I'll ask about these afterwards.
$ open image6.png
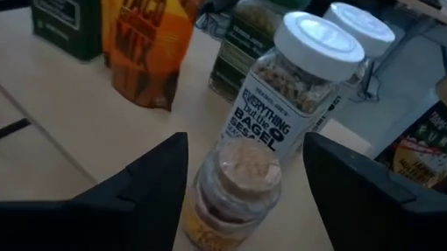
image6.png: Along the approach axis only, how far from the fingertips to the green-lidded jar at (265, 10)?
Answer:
Approximately 10.3 cm
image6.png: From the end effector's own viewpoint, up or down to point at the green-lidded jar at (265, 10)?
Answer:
Up
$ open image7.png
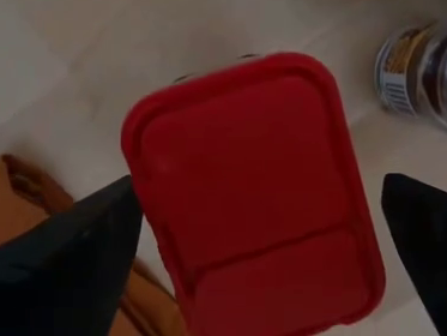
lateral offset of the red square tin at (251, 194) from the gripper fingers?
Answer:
Left: 0.5 cm
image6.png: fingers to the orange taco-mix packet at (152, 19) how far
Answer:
Approximately 10.2 cm
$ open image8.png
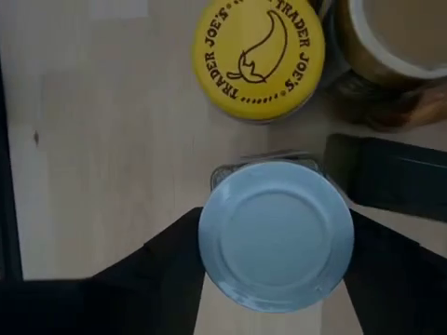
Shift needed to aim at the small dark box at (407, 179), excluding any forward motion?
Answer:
Right: 6.3 cm, then up: 0.4 cm
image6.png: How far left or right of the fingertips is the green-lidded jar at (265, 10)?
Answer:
Right: 2.0 cm
